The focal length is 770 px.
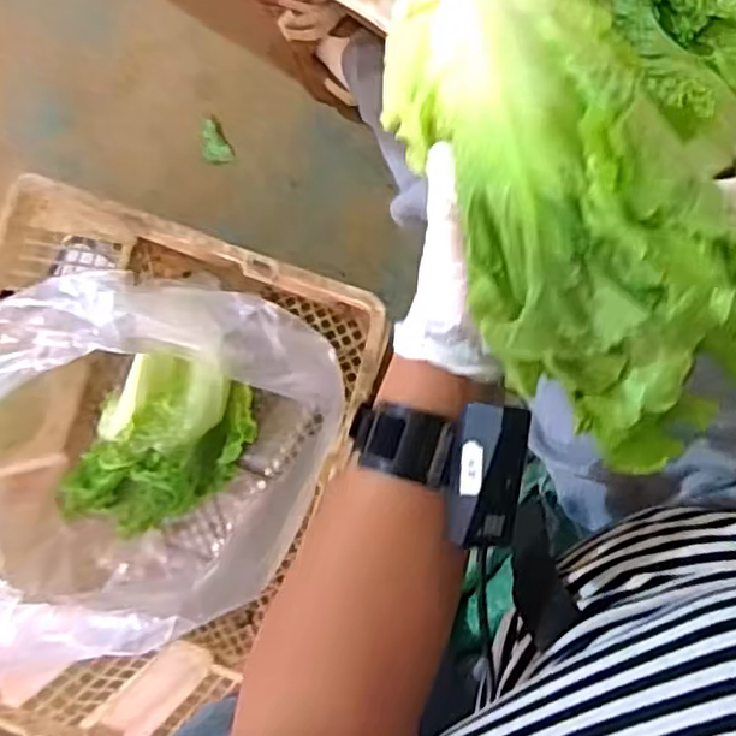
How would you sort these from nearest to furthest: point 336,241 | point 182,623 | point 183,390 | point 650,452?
point 650,452 → point 182,623 → point 183,390 → point 336,241

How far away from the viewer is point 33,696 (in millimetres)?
810

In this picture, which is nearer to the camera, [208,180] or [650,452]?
[650,452]

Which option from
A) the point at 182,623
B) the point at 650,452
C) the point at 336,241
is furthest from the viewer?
the point at 336,241

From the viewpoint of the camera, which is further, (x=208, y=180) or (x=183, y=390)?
(x=208, y=180)

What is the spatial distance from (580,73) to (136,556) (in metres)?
0.75

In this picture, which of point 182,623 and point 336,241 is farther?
point 336,241

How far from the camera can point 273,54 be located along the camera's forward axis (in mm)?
1010

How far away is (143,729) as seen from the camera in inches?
30.96

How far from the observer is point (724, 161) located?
0.60 meters

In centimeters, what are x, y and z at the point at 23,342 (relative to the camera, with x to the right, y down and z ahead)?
(-25.4, -2.4, 67.5)

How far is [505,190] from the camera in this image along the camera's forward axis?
12.09 inches

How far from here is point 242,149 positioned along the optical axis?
99.4cm

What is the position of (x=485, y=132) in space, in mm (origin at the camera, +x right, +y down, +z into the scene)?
(50, -98, 309)

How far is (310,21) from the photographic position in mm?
800

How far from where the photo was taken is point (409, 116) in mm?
339

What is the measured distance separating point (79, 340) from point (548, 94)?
1.509 feet

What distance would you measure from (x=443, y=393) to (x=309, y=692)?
0.488 ft

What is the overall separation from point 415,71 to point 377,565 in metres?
0.23

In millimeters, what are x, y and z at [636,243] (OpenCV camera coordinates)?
(107, -50, 283)

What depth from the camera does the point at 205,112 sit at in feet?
3.23

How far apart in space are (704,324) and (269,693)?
0.838ft

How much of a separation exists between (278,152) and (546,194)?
2.518 feet
